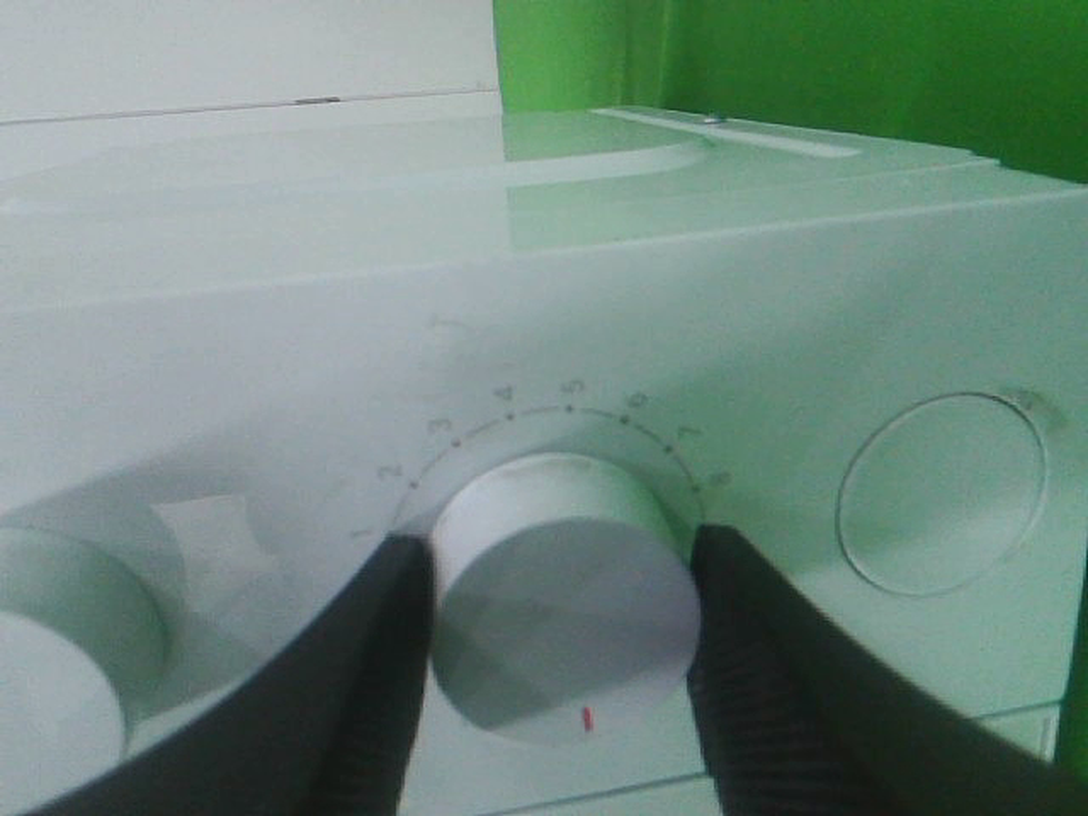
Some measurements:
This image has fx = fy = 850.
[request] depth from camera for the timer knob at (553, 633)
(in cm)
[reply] Roughly 11 cm from the viewpoint.
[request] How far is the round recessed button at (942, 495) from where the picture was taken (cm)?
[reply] About 13 cm.
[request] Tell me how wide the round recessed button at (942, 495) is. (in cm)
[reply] Approximately 3 cm.
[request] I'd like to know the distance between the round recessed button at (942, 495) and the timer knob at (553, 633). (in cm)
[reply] The distance is about 7 cm.
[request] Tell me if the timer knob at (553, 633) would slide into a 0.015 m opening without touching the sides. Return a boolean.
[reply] false
